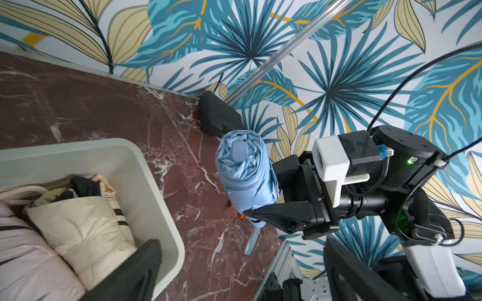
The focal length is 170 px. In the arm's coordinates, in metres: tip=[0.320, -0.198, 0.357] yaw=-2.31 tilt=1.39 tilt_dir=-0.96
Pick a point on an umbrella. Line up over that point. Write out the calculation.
Umbrella: at (243, 172)
Where the gripper would land: below the picture
Gap right in the picture ≈ 0.008 m
Gap up in the picture ≈ 0.057 m
Picture right, in the arm's axes = (cos(yaw), sin(yaw)) = (cos(-2.31), sin(-2.31)) = (-0.674, -0.739)
Picture up, in the arm's axes = (-sin(yaw), cos(yaw)) = (0.739, -0.674)
Move = gap right × picture right + gap up × picture up = 0.008 × (-0.674, -0.739) + 0.057 × (0.739, -0.674) = (0.037, -0.044) m
New position = tip + move = (0.320, -0.198) + (0.037, -0.044) = (0.357, -0.242) m
Distance to move = √(0.037² + (-0.044)²) = 0.057 m
Lined up already (within 0.02 m)? 0.057 ≥ 0.02, so no
